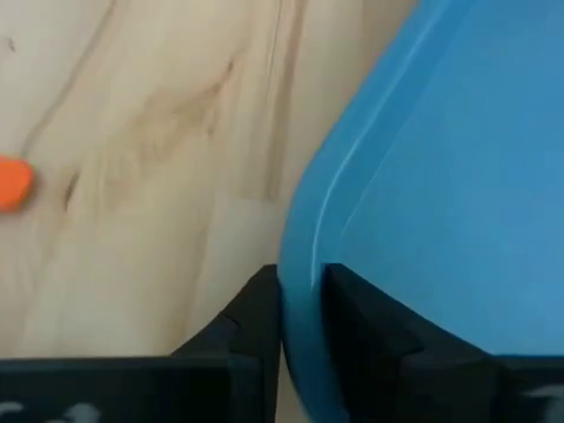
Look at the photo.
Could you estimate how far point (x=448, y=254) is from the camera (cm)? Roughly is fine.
13 centimetres.
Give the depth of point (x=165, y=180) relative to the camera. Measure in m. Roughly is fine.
0.12 metres.
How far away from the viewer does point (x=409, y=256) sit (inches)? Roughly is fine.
5 inches.
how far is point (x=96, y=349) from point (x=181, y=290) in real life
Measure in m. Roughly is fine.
0.03 metres.
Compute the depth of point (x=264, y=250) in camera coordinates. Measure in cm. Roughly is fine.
12 centimetres.
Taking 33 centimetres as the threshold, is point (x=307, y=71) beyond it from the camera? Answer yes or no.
No.
